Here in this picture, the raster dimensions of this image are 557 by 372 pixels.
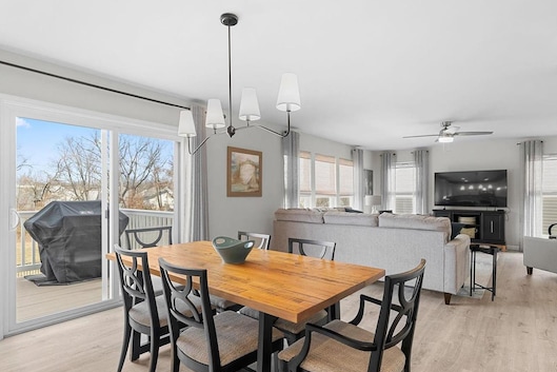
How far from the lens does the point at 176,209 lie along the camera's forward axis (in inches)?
168

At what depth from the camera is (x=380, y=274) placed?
2053mm

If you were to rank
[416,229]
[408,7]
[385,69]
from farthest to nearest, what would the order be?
[416,229] > [385,69] > [408,7]

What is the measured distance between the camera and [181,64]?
10.5ft

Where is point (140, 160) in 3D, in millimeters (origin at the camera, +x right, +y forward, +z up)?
(-1592, 3914, 290)

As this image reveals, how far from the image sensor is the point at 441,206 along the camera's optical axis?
8.16 metres

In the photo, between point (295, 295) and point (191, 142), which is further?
point (191, 142)

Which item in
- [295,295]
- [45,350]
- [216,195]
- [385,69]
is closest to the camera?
[295,295]

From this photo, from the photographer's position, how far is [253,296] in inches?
62.8

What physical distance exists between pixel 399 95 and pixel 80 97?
3.54 metres

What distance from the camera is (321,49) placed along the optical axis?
2.86 metres

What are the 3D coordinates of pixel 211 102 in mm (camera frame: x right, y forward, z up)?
(-503, 2539, 620)

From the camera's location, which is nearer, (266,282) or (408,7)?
(266,282)

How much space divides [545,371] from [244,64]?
3349 mm

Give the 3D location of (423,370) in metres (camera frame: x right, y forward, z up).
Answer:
(1.01, 2.33, -1.28)

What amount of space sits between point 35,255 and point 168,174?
1.60m

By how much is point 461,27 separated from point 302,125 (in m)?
3.67

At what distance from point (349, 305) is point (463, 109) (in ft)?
10.7

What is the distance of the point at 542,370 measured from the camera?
7.65 feet

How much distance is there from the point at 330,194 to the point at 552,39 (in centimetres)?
517

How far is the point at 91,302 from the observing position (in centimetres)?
346

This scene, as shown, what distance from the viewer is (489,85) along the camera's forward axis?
3835mm
